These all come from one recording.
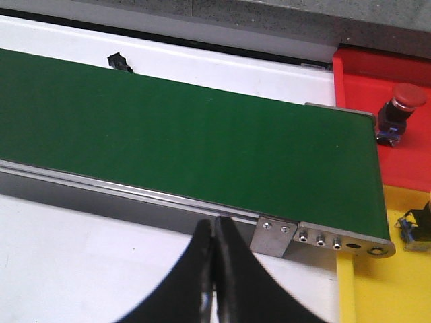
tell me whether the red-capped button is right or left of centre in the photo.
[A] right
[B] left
A
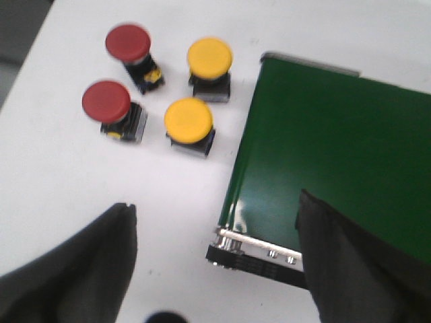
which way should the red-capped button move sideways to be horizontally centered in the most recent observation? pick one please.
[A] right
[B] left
A
